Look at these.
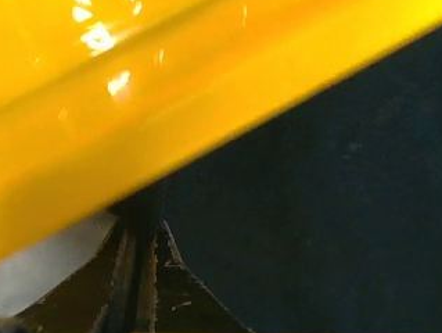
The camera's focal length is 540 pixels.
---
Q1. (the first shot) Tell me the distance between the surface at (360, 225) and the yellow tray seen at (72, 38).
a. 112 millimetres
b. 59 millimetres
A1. a

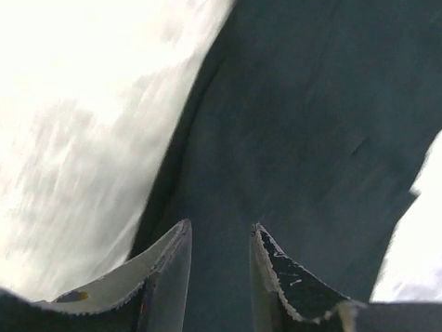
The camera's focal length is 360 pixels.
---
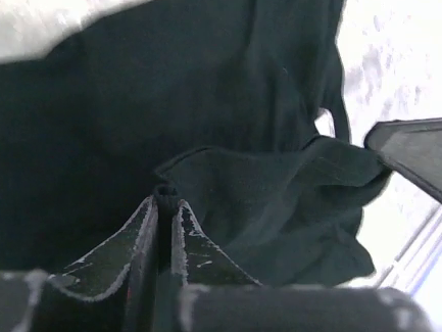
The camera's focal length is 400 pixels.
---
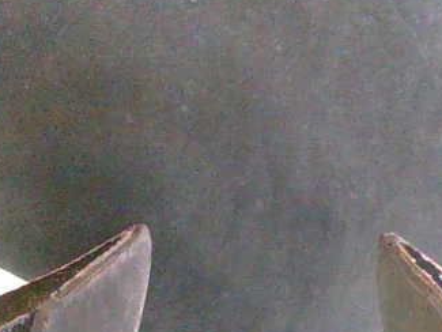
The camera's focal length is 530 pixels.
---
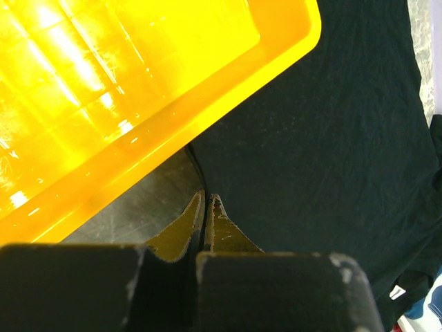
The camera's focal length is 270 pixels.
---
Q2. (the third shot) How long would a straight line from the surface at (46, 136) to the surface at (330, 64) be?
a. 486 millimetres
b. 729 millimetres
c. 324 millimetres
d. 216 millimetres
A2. d

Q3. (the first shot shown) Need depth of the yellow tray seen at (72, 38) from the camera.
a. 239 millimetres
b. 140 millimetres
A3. b

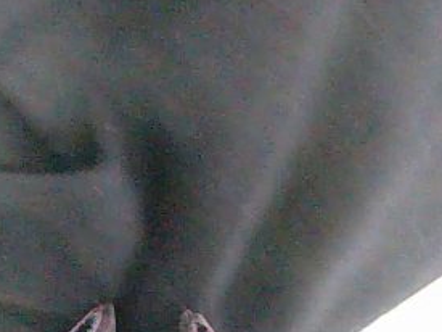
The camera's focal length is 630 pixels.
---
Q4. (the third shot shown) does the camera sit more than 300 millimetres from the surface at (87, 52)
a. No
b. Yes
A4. a

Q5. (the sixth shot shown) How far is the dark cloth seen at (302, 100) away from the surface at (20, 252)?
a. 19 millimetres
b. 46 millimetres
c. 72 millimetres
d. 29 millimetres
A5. c

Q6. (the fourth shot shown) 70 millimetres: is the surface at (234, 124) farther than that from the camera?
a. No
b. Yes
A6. b

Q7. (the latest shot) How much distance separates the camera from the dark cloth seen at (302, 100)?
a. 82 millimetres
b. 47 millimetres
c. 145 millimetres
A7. c

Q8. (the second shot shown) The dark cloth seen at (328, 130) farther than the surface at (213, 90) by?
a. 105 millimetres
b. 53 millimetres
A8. b

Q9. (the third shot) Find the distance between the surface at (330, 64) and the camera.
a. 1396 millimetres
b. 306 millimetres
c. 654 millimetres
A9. b

